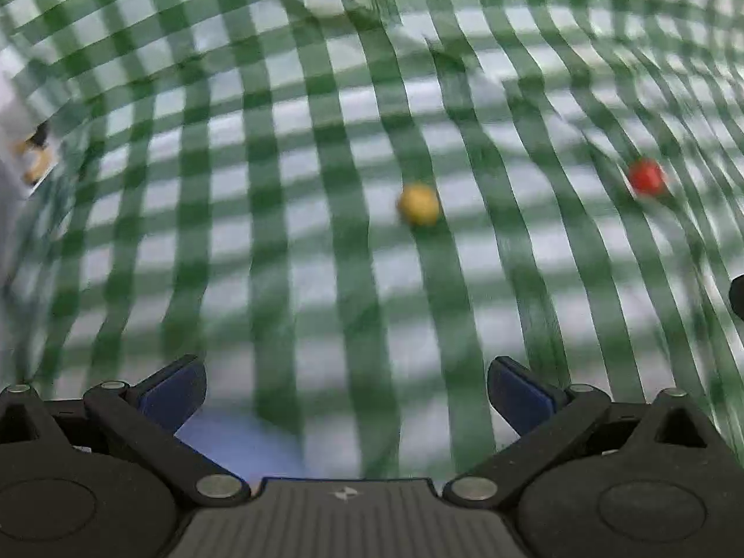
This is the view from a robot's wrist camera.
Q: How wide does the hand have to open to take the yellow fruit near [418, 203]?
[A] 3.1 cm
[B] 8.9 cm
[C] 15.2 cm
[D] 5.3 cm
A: A
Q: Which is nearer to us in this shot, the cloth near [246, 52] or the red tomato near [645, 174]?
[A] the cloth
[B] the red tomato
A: B
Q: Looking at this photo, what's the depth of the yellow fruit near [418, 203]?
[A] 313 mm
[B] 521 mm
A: A
